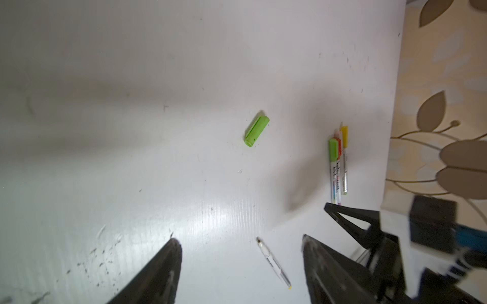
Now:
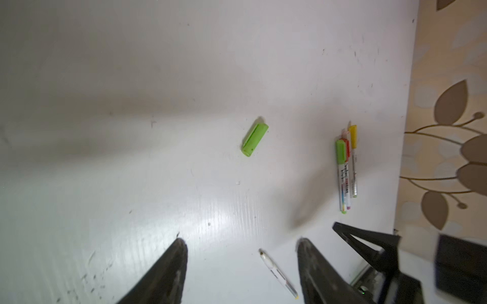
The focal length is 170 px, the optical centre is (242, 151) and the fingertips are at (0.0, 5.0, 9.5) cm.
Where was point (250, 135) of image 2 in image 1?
[252, 126]
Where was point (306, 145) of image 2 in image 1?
[302, 140]
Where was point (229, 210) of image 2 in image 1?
[230, 197]
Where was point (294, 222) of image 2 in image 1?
[288, 207]
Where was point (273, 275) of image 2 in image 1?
[269, 263]
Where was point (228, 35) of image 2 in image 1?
[235, 32]
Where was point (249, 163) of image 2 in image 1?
[250, 153]
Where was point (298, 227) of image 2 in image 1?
[292, 212]
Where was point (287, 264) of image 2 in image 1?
[281, 252]
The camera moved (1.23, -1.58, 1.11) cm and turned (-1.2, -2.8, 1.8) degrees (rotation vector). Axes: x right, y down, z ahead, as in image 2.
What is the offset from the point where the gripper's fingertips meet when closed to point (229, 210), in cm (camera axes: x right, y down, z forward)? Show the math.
In image 1: (230, 197)
Lens distortion: small
Corrected for the turn = (230, 197) rotated by (1.2, 2.8, -1.8) degrees = (240, 193)
Shift in y = 193 - 210 = -17 px
Pixels from centre = 193 - 151 = 42 px
Depth = (focal length * move down - pixels from centre * move ahead) / shift = (170 * (-1.58) - 42 * 1.11) / (-17) = (-268.6 - 46.62) / (-17) = -315.22 / (-17) = 18.5 cm
Right of the camera: about -1.5 cm
Down from the camera: about 6.1 cm
From the fingertips = (right, down, depth) - fingertips = (-1.5, 6.1, 18.5) - (0.0, 5.0, 9.5) = (-1.5, 1.1, 9.0) cm
Is that point where the fingertips would close? no
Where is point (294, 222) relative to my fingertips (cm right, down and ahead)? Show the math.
In image 1: (288, 207)
Lens distortion: small, but non-square pixels can throw off triangulation
Estimated depth: about 25.9 cm
Right of the camera: about 7.8 cm
Down from the camera: about 10.1 cm
From the fingertips = (right, down, depth) - fingertips = (7.8, 10.1, 25.9) - (0.0, 5.0, 9.5) = (7.8, 5.1, 16.4) cm
Is that point where the fingertips would close? no
